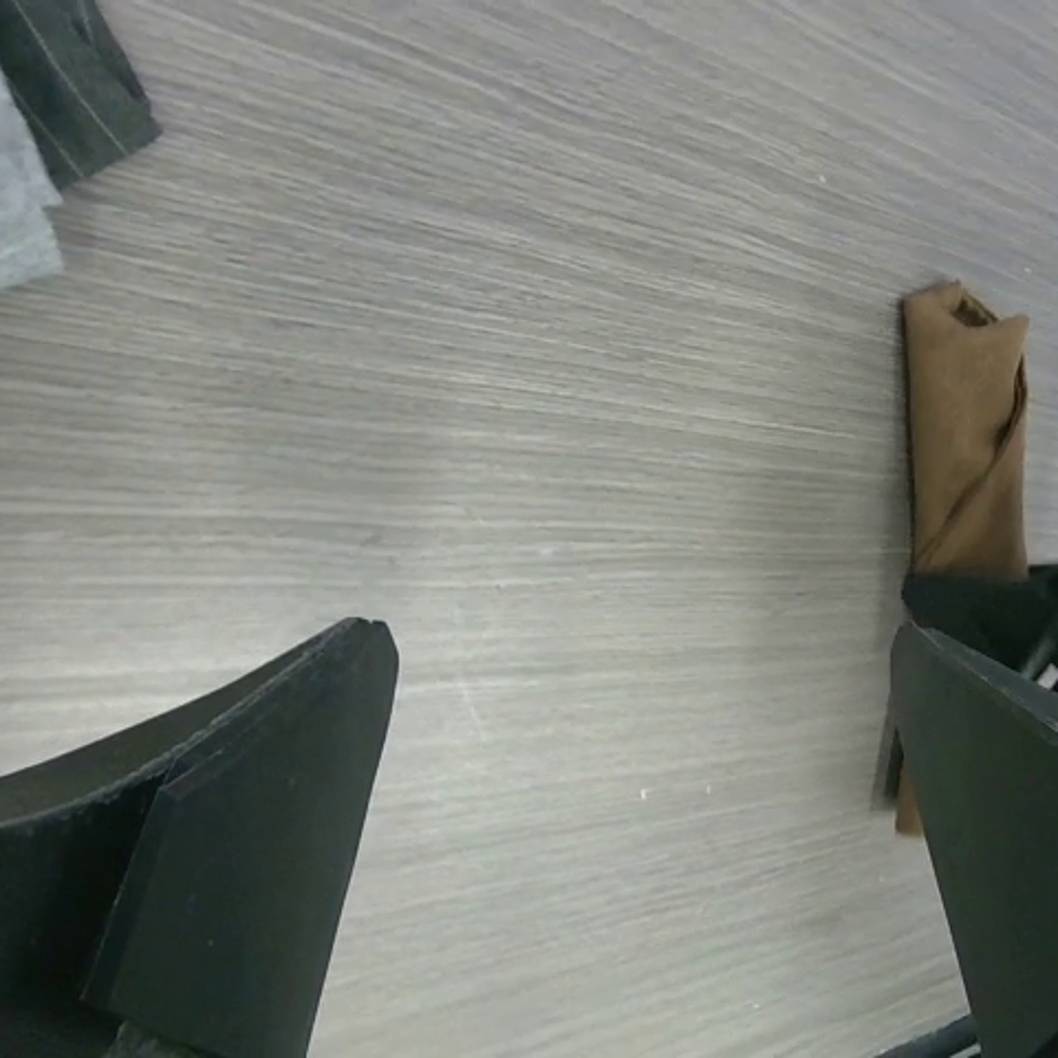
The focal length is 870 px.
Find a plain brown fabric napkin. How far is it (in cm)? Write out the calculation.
Position in the image: (964, 353)
Endpoints: (909, 430), (1023, 430)
Size in the image = 1023 - 909 = 114 px
Physical size ≈ 5.3 cm
Distance from the camera = focal length · physical size / size in the image = 870 · 5.3 / 114 = 40.4 cm
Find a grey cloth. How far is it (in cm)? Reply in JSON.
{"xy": [5, 241], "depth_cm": 18.8}
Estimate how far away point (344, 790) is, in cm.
12.5
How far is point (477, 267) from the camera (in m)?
0.28
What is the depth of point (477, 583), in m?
0.30
